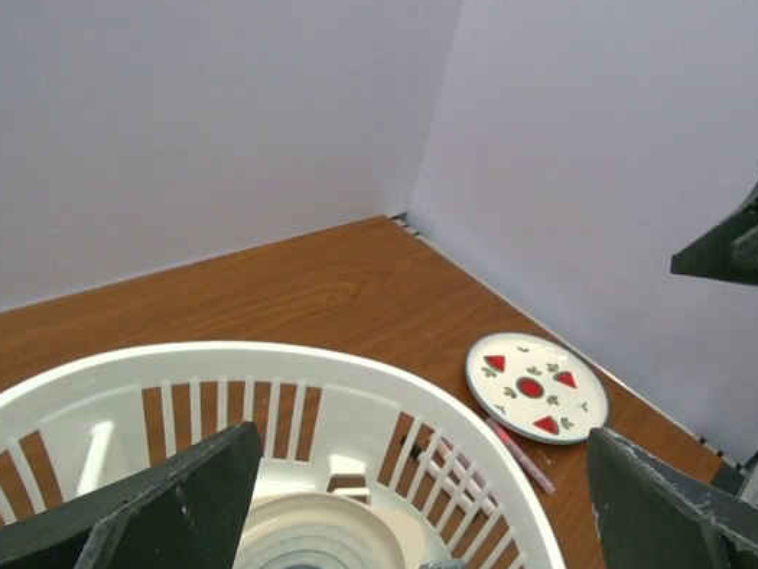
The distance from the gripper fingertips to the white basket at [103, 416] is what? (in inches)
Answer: around 15.3 in
